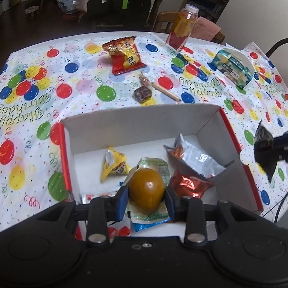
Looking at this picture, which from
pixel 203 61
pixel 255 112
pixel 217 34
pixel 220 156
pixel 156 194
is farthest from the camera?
pixel 217 34

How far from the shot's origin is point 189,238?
0.191 ft

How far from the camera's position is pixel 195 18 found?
0.413 m

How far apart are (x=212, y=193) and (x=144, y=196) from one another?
0.237 metres

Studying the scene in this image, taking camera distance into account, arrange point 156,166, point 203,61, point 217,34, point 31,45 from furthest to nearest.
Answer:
1. point 31,45
2. point 217,34
3. point 203,61
4. point 156,166

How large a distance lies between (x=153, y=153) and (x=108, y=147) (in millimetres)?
89

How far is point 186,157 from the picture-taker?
0.300 m

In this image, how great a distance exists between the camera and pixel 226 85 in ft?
1.694

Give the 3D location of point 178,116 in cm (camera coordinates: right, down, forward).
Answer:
(6.1, -5.0, 29.0)

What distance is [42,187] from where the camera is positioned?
0.251m

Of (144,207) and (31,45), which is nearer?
(144,207)

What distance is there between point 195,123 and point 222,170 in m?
0.110

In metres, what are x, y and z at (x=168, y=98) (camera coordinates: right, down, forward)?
(0.062, -0.116, 0.413)

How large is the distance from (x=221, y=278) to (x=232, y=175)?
11.12 inches

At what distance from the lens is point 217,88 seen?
48.3cm

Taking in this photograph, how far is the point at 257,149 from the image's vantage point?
0.180m

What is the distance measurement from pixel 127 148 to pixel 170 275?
0.289 meters

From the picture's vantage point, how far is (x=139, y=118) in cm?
26.2

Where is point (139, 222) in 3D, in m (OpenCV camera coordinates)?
(-0.004, 0.076, 0.152)

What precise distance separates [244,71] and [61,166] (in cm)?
62.7

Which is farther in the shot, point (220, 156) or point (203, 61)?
point (203, 61)

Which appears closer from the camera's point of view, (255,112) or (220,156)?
(220,156)

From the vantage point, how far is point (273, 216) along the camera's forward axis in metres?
0.335
